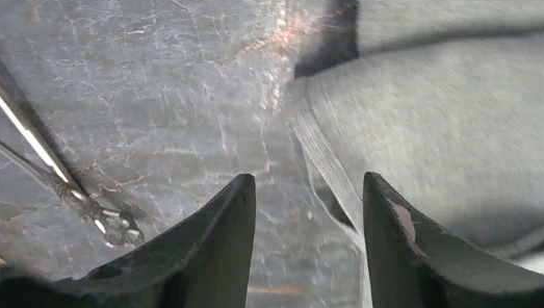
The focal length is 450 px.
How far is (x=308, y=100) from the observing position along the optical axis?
21.4 cm

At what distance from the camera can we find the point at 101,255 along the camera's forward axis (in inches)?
12.24

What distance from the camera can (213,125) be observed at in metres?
0.234

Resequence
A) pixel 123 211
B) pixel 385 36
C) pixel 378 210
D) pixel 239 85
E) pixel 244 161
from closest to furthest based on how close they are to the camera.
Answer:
pixel 378 210, pixel 385 36, pixel 239 85, pixel 244 161, pixel 123 211

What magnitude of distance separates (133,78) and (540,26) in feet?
0.615

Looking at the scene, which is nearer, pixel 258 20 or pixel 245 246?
pixel 245 246

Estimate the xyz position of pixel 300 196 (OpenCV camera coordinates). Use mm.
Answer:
(16, 23, 247)

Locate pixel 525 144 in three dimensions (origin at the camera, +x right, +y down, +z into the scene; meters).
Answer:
(0.119, -0.004, 0.200)

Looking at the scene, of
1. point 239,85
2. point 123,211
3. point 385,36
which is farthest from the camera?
point 123,211

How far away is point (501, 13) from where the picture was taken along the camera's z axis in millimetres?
172

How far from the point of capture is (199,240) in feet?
0.303

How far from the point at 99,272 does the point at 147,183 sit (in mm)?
189

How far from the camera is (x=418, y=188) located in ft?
0.746

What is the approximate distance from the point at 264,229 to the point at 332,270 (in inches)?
1.91

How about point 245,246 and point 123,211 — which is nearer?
point 245,246

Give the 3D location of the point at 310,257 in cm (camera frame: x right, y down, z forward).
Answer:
(2.4, 6.1, 27.1)

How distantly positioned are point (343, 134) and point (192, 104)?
0.077 meters

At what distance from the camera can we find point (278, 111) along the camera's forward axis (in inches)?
8.69

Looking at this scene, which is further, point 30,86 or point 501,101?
point 30,86

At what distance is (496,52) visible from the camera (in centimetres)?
18.1

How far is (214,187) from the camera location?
0.843ft

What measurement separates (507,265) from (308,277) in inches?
8.42

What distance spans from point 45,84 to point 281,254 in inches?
6.30
